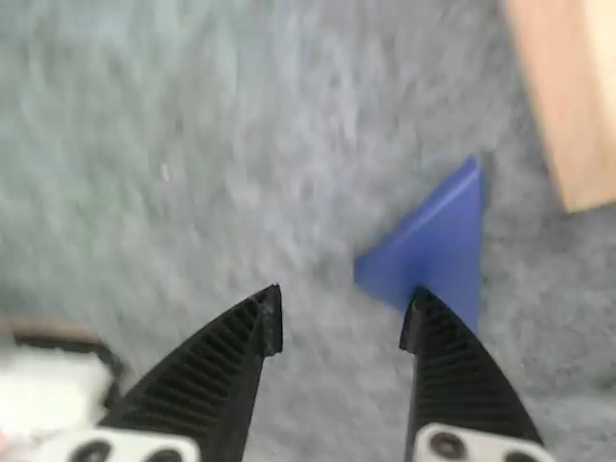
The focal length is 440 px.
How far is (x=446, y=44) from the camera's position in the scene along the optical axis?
9.5cm

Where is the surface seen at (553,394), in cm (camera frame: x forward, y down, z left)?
(15.1, 5.8, -8.6)

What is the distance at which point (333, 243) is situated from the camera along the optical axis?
0.421ft

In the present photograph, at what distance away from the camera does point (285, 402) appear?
0.582 feet

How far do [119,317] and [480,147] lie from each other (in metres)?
0.13

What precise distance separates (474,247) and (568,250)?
2.5cm

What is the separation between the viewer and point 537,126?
0.331 feet

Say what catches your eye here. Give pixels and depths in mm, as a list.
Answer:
- tray (563, 96): 94 mm
- loose blue triangle (433, 252): 122 mm

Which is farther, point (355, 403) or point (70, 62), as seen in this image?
point (355, 403)

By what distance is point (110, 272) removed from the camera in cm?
14.9

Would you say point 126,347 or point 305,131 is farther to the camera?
point 126,347

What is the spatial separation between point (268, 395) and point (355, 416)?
0.04 metres

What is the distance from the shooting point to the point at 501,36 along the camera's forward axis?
0.302ft

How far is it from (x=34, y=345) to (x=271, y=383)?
0.10 metres

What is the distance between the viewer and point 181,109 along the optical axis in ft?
0.37

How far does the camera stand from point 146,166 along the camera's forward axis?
122 millimetres

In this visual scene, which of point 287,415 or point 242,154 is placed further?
point 287,415

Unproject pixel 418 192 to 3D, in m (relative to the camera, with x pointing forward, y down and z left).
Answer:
(0.115, -0.009, -0.030)
